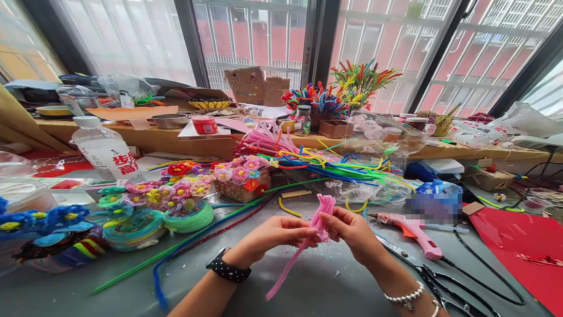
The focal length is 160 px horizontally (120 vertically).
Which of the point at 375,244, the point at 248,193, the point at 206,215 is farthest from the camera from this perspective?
the point at 248,193

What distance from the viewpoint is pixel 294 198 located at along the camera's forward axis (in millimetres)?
431

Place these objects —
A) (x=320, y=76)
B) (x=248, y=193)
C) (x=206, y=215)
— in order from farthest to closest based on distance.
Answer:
(x=320, y=76), (x=248, y=193), (x=206, y=215)

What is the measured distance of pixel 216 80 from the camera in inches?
42.70

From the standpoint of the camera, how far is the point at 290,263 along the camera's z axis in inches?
9.14

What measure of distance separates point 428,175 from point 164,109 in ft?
3.216

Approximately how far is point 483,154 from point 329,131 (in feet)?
1.911

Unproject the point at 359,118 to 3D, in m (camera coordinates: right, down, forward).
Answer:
(0.343, -0.232, 0.669)

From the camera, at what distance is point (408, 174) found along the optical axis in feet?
1.824

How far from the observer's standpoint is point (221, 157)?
2.261 feet

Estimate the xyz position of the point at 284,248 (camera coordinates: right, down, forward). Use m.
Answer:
(0.008, 0.217, 0.301)

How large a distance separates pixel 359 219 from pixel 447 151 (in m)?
0.553

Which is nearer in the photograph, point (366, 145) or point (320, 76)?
point (366, 145)

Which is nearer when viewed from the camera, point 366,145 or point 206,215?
point 206,215

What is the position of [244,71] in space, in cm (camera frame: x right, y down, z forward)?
(-20.7, -68.6, 101.7)

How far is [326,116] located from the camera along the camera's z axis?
2.084 ft

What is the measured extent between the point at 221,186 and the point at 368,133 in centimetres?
49.7

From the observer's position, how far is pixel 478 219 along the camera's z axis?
1.094 ft

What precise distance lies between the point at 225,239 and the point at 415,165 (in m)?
0.670

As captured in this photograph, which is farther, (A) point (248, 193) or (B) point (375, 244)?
(A) point (248, 193)

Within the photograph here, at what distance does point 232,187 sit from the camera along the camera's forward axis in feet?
1.316

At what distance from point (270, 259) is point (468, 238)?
0.425 meters

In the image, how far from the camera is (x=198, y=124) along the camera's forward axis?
0.500 m
